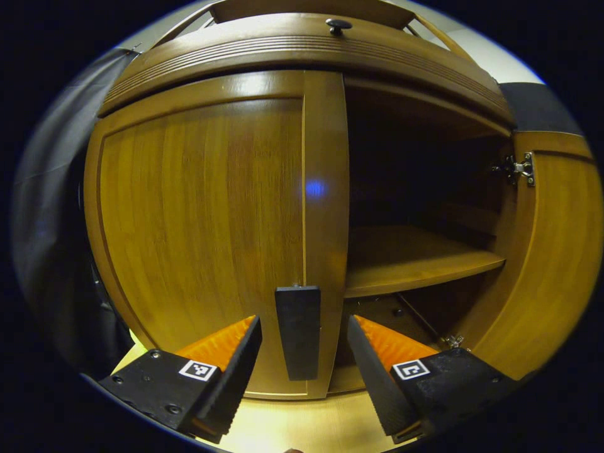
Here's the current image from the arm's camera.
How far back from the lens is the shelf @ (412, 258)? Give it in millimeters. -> Around 215 mm.
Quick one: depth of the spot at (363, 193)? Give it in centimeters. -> Around 43.5 cm.
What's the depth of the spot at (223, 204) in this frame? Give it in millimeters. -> Around 135 mm.
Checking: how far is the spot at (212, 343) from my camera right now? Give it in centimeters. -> Around 9.5 cm.
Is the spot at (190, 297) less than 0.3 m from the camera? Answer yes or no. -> Yes.
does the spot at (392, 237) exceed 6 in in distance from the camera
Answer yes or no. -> Yes.
